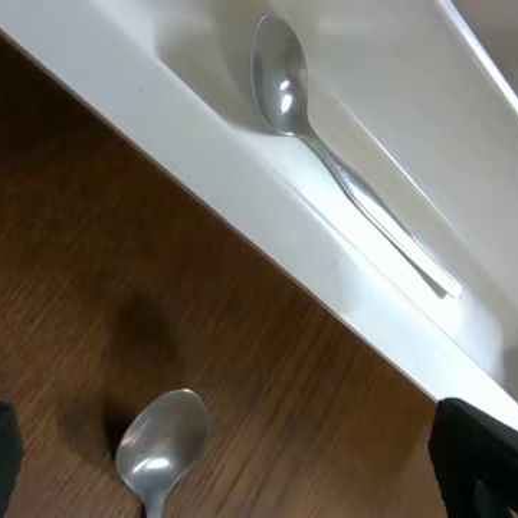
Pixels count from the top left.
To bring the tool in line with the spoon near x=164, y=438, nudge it left.
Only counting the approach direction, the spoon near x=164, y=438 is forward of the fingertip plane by 1.4 in.
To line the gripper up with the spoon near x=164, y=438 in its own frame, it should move 0.8 in left and 1.6 in down.
